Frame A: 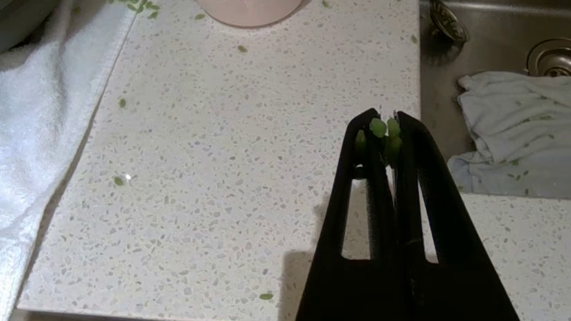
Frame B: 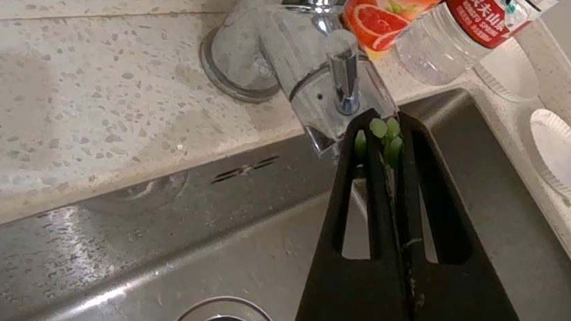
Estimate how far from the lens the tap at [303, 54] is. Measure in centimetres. 19.5
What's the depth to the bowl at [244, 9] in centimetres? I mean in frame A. 36.3
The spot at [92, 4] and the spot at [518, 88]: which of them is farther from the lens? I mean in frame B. spot at [518, 88]
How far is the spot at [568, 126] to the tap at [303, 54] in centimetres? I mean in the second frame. 39.1
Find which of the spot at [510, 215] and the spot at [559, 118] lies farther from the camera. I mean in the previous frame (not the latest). spot at [559, 118]
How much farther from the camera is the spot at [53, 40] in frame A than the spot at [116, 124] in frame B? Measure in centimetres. 18.2
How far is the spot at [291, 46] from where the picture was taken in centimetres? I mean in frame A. 37.6
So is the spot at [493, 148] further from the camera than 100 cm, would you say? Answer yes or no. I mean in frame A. no
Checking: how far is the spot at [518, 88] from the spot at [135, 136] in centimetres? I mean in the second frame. 37.5
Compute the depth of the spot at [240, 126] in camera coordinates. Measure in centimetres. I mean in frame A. 35.3
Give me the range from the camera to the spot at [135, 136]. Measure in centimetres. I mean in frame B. 21.5
